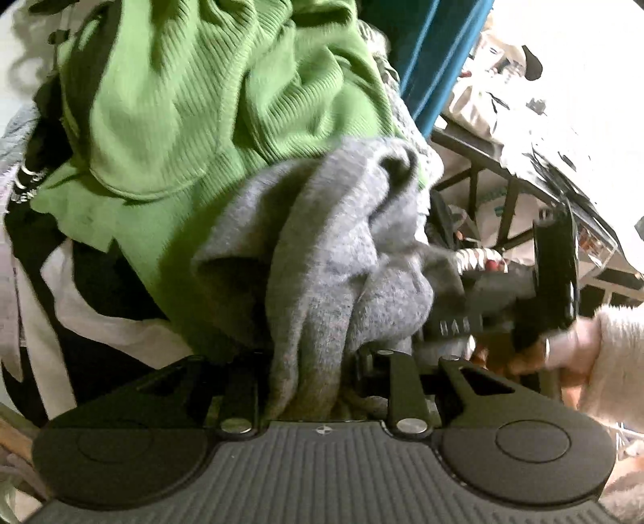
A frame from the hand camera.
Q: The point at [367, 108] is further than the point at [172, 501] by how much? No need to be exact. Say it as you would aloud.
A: seventeen centimetres
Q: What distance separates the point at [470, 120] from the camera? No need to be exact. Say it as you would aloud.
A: fifty-two centimetres
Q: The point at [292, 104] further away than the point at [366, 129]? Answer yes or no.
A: no
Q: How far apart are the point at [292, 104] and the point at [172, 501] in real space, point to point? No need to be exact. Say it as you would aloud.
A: eighteen centimetres
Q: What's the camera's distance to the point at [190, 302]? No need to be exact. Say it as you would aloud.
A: fifteen centimetres
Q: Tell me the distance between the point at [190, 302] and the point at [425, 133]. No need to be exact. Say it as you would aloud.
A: forty-eight centimetres
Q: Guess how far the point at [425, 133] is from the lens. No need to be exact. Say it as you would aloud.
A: forty-seven centimetres
